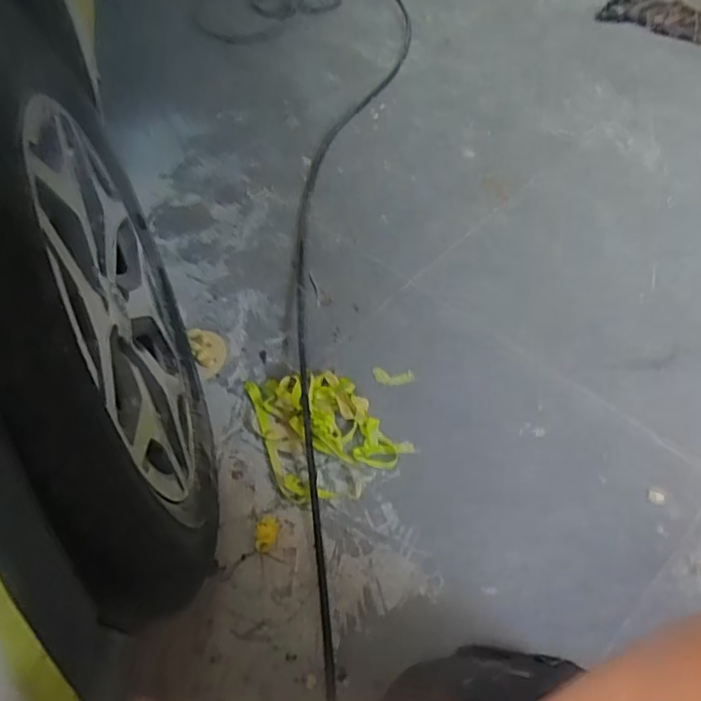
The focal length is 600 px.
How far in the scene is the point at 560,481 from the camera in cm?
85.8

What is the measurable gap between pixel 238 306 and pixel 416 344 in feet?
1.177

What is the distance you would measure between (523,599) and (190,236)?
0.952m

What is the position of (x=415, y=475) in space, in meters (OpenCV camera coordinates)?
(0.096, 0.185, 0.883)

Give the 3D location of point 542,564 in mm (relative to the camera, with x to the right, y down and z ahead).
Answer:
(254, 282, 787)

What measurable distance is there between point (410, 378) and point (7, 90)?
2.184 feet

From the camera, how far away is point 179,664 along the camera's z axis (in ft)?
2.405

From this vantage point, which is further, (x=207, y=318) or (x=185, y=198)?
(x=185, y=198)

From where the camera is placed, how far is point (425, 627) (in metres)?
0.764

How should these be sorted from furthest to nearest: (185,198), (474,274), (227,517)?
(185,198), (474,274), (227,517)

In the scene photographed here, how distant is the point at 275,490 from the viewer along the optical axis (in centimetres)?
89.2

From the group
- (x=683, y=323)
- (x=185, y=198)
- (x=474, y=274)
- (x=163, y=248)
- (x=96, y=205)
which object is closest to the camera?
(x=96, y=205)

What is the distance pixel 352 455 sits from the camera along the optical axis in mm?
916

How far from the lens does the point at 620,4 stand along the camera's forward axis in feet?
4.113

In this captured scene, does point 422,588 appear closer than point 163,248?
Yes

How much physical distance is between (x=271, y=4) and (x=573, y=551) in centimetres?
246.6

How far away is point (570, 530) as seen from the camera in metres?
0.816

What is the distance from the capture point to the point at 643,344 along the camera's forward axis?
0.961m

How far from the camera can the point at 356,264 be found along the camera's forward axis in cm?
120.8

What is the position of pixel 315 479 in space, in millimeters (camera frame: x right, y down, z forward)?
(-52, 193, 896)

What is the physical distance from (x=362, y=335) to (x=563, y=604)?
0.542m

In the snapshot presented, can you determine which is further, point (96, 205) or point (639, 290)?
point (639, 290)

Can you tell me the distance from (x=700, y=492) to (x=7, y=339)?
2.835 ft
